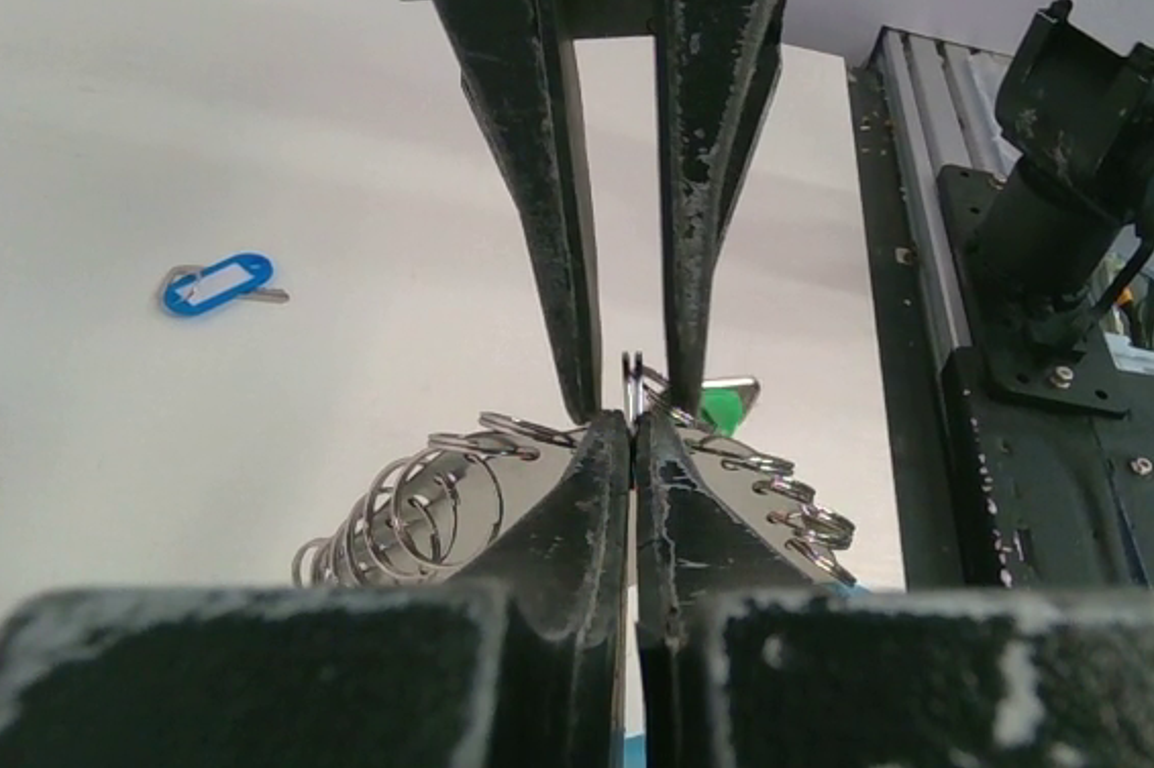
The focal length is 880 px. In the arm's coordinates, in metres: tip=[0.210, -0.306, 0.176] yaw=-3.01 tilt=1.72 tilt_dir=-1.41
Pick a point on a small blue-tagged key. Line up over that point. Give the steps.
Small blue-tagged key: at (211, 288)
Where the gripper would land: (634, 432)
Error right in the picture ≈ -0.164 m
Error up in the picture ≈ 0.194 m
Picture right, in the arm's axes = (cos(yaw), sin(yaw)) = (cos(-3.01), sin(-3.01)) = (-0.991, -0.131)
Picture up, in the arm's axes = (-sin(yaw), cos(yaw)) = (0.131, -0.991)
Move = error right × picture right + error up × picture up = -0.164 × (-0.991, -0.131) + 0.194 × (0.131, -0.991) = (0.188, -0.171) m
Target = tip + move = (0.210, -0.306) + (0.188, -0.171) = (0.398, -0.477) m
Distance to move = √(0.188² + (-0.171)²) = 0.254 m
Already lined up (within 0.02 m)? 0.254 ≥ 0.02, so no
